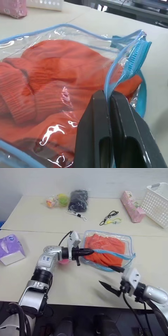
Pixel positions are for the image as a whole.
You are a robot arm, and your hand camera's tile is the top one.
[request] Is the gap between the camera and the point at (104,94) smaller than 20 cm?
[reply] yes
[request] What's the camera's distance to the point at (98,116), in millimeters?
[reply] about 64 mm
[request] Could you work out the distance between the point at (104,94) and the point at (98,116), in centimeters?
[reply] about 2.0 cm
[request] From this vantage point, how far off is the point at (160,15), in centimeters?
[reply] about 90.6 cm
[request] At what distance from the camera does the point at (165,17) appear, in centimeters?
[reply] about 90.6 cm
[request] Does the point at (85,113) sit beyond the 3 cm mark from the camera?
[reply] yes
